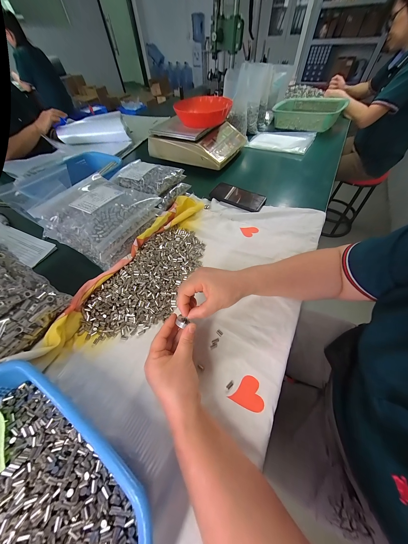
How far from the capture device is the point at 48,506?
176 millimetres

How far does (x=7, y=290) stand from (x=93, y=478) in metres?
0.26

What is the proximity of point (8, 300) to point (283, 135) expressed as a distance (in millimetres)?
1040

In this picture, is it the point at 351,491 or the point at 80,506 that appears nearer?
the point at 80,506

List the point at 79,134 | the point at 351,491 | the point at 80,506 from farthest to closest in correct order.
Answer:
the point at 79,134
the point at 351,491
the point at 80,506

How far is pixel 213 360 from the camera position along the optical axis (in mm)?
286

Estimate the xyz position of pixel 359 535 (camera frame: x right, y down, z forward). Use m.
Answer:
(0.232, 0.393, 0.261)

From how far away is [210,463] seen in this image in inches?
7.06

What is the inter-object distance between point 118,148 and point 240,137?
0.60m

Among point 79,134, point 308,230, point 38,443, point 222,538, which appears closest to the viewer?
point 222,538

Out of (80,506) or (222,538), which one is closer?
(222,538)

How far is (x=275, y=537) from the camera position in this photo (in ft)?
0.51

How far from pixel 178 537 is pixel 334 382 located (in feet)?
1.12

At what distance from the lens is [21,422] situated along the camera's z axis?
8.83 inches

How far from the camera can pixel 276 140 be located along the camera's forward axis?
770 millimetres

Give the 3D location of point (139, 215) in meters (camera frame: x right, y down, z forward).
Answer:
(-0.145, -0.127, 0.390)

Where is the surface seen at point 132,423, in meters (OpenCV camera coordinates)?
(-0.099, 0.211, 0.245)

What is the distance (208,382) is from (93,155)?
816 millimetres

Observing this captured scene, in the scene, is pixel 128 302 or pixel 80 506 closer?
pixel 80 506

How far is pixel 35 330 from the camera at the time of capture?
27.5cm

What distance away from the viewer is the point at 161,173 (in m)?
0.47

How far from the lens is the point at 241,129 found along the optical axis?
0.78 metres

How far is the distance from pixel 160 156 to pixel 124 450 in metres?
0.84
